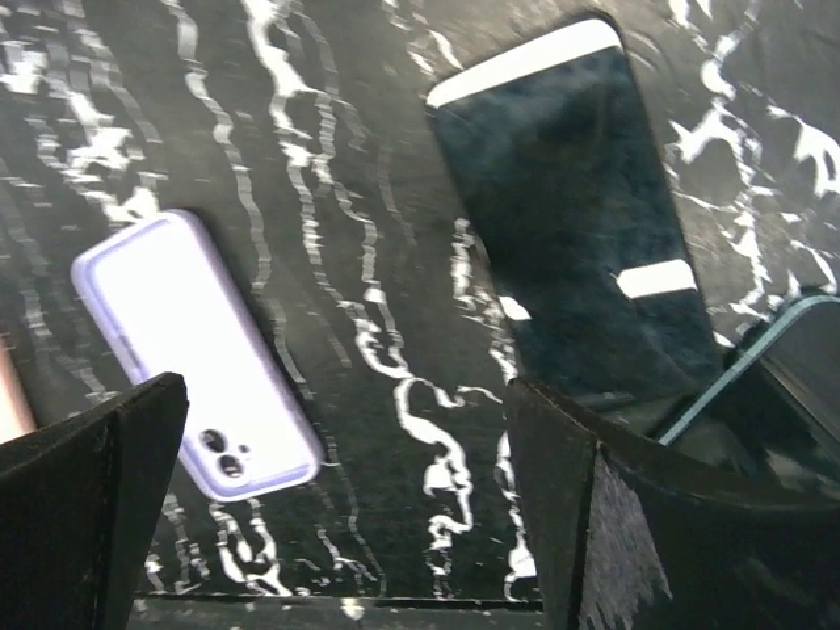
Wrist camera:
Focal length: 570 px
Any idea how wide the black phone @ [540, 112] is? I need it in cm. No need to be exact. Spell it out. seven centimetres
How much does the black phone @ [540, 112] measure along its longest side? I need it in cm. No need to be exact. Spell it out. fifteen centimetres
What is the distance between the camera and the black phone @ [540, 112]? I need it in cm. No need to be exact. Spell it out. twenty-one centimetres
